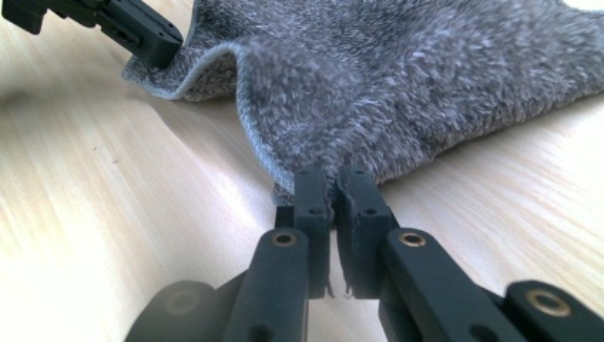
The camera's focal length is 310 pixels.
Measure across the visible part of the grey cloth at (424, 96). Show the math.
Real size: about 25.1 cm
Opposite edges: (163, 96), (580, 96)
Size in the image = 580 - 163 = 417 px
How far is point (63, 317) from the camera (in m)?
0.14
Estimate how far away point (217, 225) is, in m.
0.16
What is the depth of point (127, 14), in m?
0.17
